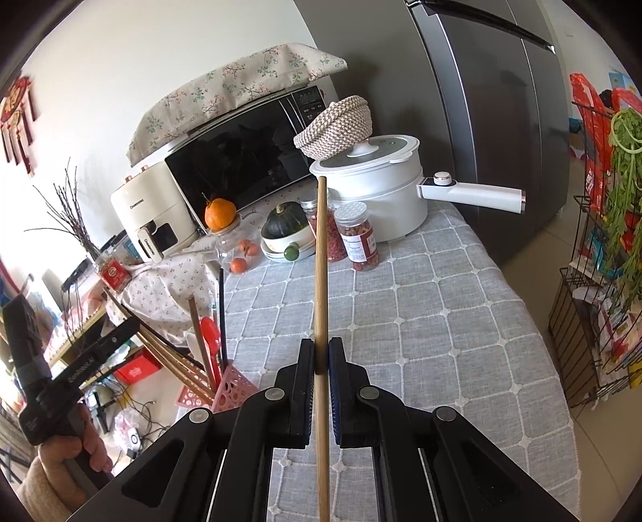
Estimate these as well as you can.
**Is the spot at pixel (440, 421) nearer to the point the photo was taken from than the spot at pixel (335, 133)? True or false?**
True.

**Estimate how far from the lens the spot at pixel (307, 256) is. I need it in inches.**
21.6 inches.

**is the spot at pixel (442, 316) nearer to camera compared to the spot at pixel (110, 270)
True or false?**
True.

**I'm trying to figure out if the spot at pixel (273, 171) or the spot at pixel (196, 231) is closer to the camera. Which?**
The spot at pixel (273, 171).

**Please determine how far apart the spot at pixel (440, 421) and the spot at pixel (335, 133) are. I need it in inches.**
17.7 inches.

